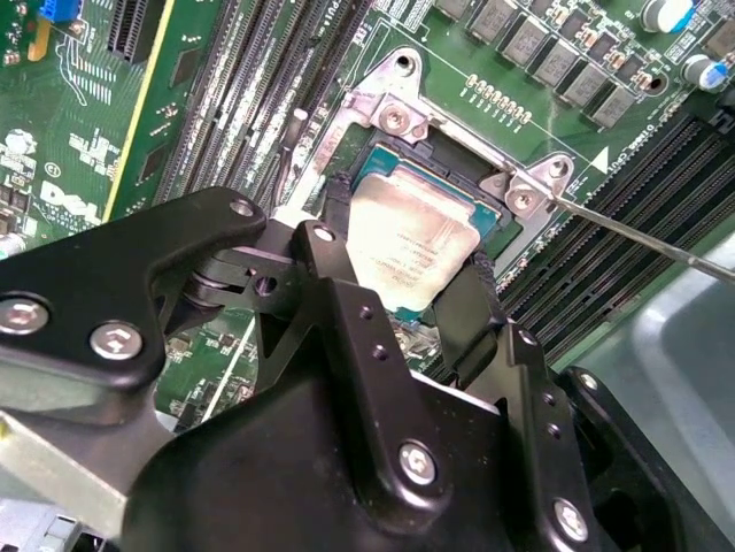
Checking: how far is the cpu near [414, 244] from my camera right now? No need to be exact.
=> About 6 in
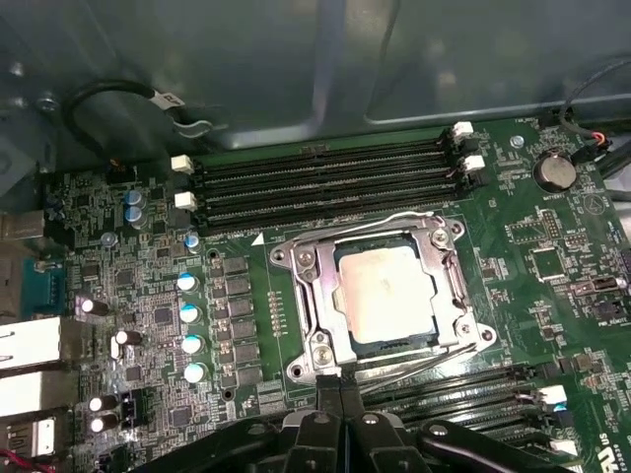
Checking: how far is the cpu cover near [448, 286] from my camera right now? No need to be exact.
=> About 8 in
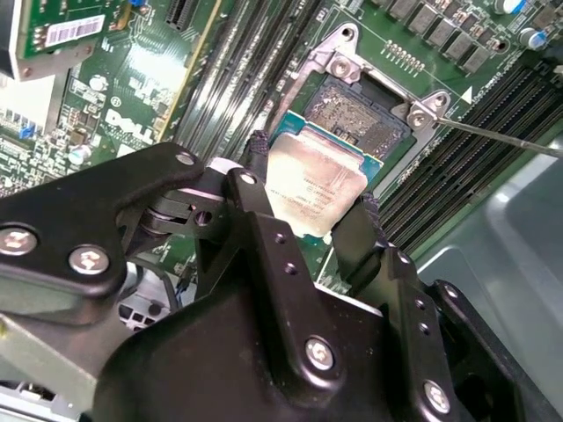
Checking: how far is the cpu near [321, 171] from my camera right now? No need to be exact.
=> About 6 in
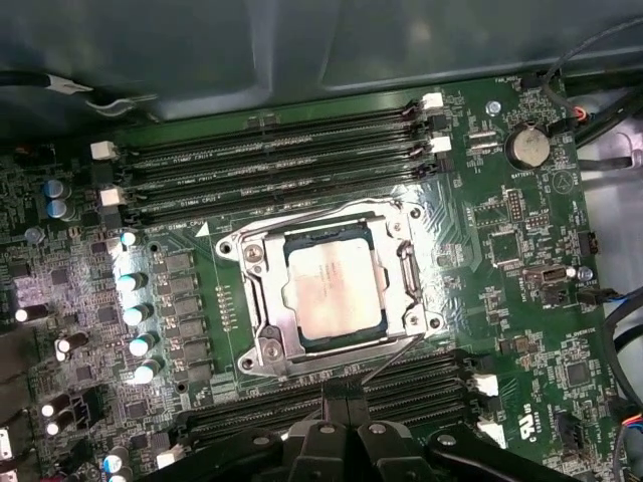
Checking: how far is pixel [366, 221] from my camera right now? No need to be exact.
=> About 8 in
